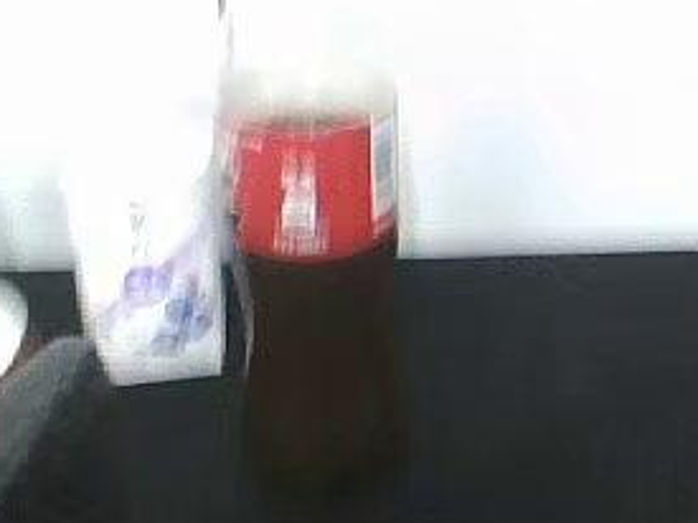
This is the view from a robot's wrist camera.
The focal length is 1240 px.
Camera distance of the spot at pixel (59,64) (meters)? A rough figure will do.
about 0.55 meters

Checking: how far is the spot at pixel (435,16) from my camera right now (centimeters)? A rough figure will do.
about 53 centimeters

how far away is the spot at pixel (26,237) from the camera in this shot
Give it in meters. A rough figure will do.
about 0.59 meters

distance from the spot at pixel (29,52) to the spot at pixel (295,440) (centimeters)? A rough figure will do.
about 24 centimeters

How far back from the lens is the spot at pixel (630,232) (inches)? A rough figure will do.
about 23 inches

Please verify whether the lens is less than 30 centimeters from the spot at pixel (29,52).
no

